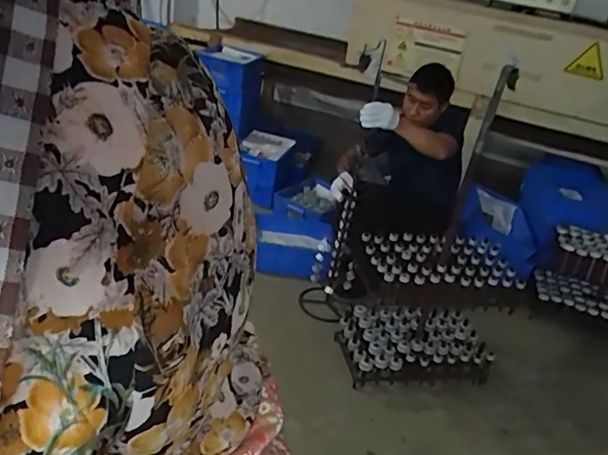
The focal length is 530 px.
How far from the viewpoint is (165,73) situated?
0.527 ft

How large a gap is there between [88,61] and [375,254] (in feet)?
4.998

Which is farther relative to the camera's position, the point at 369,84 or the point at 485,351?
the point at 369,84

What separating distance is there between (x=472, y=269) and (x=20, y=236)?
1659 mm

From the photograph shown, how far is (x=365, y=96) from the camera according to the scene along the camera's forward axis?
8.771ft

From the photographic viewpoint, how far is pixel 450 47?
99.97 inches

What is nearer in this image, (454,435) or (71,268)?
(71,268)

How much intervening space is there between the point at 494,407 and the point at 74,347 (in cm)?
186.5

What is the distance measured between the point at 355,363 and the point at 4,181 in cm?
169.1

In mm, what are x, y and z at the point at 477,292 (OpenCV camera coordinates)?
(528, 199, 1601)

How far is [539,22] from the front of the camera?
253.0cm

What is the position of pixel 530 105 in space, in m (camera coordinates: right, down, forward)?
(1.099, -0.593, 2.548)

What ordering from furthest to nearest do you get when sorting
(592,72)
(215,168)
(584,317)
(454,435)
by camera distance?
(592,72), (584,317), (454,435), (215,168)

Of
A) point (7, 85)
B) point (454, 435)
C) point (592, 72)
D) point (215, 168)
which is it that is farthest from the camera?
point (592, 72)

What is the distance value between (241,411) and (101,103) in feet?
0.657

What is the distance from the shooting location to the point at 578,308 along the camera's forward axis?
2.197 m

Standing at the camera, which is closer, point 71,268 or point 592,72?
point 71,268

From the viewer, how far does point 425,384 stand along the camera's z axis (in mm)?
1790

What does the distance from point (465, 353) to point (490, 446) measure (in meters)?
0.297

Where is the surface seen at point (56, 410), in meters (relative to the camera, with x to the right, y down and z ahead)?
(-0.069, 0.051, 0.147)

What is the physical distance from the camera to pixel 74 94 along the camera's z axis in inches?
5.71

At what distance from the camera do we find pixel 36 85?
138mm

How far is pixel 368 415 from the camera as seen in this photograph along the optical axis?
5.594ft
